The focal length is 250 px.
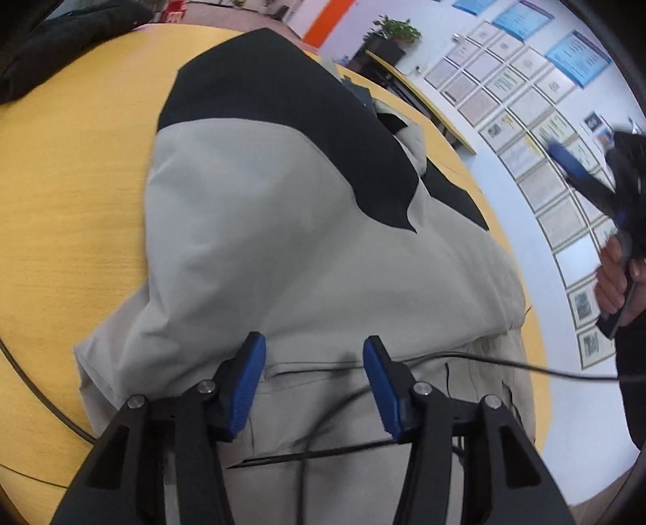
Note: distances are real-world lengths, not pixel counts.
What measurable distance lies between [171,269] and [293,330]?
7.7 centimetres

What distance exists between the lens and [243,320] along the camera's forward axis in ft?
0.409

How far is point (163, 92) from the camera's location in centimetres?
18.3

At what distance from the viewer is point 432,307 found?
187 millimetres

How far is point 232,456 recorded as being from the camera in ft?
0.326

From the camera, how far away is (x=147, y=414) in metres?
0.061

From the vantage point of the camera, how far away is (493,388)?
216mm

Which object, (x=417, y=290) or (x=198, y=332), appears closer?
(x=198, y=332)

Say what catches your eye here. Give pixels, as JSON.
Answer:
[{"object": "thin black cable", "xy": [504, 363]}, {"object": "yellow table", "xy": [68, 194]}, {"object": "dark garment", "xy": [53, 48]}]

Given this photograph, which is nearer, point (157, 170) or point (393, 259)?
point (157, 170)

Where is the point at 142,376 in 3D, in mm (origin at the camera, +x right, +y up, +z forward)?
(-79, -47, 85)

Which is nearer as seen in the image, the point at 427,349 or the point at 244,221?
the point at 244,221

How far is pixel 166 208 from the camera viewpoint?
0.113 metres

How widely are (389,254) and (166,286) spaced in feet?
0.510

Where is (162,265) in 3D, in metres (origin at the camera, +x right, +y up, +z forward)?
(-0.073, 0.004, 0.103)

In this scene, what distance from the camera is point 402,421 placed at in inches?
2.68

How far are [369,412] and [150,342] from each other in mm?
128

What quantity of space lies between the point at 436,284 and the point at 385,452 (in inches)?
5.51
